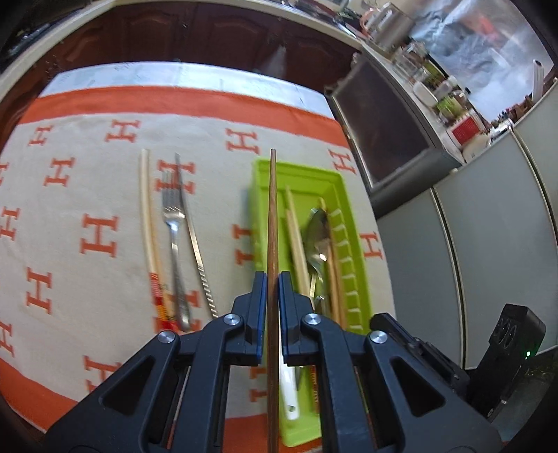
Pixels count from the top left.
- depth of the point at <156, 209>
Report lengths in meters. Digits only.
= 0.205
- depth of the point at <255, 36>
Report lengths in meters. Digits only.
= 0.629
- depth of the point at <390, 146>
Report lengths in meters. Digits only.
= 0.632
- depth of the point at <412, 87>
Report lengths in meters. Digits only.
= 0.597
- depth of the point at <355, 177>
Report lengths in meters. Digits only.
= 0.344
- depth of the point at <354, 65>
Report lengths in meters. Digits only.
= 0.752
